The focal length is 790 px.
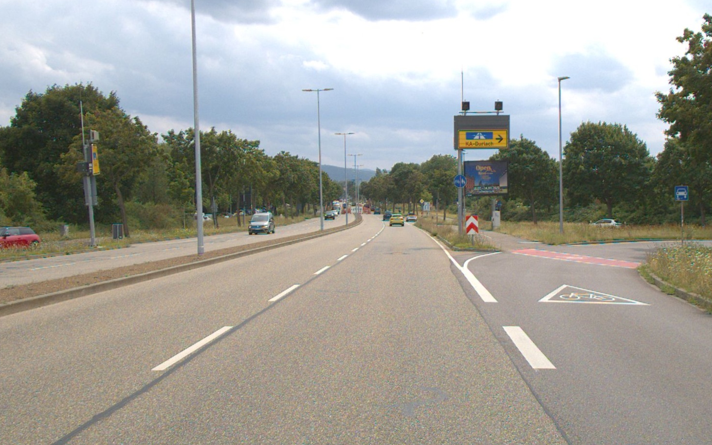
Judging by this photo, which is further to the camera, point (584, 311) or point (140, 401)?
point (584, 311)

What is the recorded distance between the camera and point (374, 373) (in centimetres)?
757

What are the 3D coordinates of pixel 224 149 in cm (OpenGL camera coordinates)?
(-1327, 706, -8067)

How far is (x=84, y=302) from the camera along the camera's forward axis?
44.8 feet

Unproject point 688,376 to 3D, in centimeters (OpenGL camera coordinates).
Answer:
(320, -142, -739)

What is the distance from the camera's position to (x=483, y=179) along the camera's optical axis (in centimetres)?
6476

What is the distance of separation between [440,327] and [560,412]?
4439 millimetres

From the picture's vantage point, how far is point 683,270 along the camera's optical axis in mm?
17467

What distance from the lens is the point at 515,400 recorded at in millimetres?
6409

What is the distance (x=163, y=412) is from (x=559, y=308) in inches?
322

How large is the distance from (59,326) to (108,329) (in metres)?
0.77

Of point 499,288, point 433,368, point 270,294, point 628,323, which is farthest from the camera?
point 499,288

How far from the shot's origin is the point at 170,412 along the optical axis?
6.14 meters

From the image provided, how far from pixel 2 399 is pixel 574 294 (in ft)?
35.7

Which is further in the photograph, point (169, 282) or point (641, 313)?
point (169, 282)

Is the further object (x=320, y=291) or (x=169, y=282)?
(x=169, y=282)

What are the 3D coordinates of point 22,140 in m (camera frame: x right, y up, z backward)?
(-27.15, 6.40, -65.92)

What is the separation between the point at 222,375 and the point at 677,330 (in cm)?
617

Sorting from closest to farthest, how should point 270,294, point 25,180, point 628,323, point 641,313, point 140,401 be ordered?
point 140,401
point 628,323
point 641,313
point 270,294
point 25,180

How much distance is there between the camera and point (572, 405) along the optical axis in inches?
247

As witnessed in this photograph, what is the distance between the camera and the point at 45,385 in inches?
279

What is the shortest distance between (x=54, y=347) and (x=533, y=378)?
5.42 m

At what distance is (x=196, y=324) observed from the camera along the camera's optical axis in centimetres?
1093
